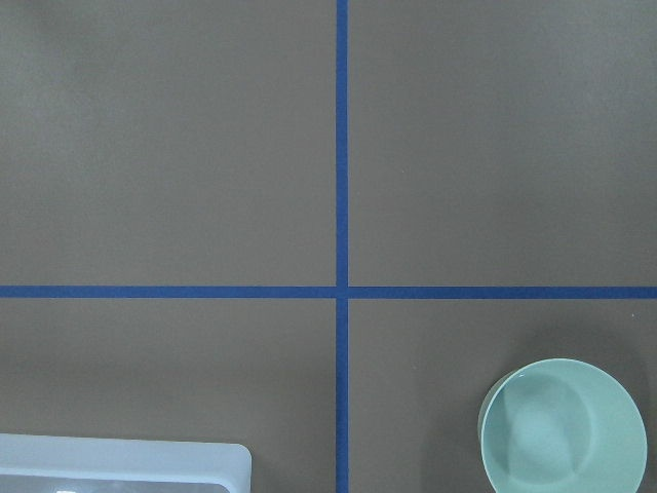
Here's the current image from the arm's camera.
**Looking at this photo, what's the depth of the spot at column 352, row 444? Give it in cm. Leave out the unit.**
38

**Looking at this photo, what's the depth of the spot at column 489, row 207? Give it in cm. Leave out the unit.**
40

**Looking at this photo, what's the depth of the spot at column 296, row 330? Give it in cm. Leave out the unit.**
39

